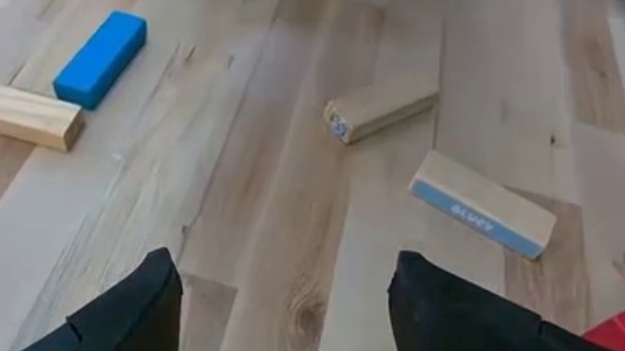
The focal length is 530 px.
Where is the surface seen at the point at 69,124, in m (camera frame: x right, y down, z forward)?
(-0.132, -0.028, 0.276)

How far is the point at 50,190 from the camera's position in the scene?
10.41 inches

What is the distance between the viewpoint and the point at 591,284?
304mm

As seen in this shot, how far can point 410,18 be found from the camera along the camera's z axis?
16.58 inches

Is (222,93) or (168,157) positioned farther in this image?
(222,93)

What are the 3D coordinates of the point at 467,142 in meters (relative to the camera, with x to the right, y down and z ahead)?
(0.095, -0.020, 0.351)

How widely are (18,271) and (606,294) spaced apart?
0.984 ft

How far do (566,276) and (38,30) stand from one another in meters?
0.352

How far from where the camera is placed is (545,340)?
72mm

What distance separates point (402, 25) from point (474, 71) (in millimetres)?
63

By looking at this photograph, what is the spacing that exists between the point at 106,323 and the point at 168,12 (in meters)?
0.339

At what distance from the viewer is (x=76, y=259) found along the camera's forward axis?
0.245 meters

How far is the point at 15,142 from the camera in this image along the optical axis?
278 mm

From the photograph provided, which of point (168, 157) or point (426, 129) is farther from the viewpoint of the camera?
point (426, 129)

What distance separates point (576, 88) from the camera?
0.407 metres

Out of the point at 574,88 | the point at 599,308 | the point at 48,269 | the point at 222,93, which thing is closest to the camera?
the point at 48,269

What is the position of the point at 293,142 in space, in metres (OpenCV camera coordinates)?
(-0.012, -0.020, 0.321)

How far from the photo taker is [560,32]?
449 mm

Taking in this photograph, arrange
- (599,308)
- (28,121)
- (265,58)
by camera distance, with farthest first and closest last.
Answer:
(265,58), (599,308), (28,121)

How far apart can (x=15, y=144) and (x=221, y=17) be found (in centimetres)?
17.2

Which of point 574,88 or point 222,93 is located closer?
point 222,93

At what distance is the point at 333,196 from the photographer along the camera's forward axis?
0.302 metres

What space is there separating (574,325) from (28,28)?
0.367m
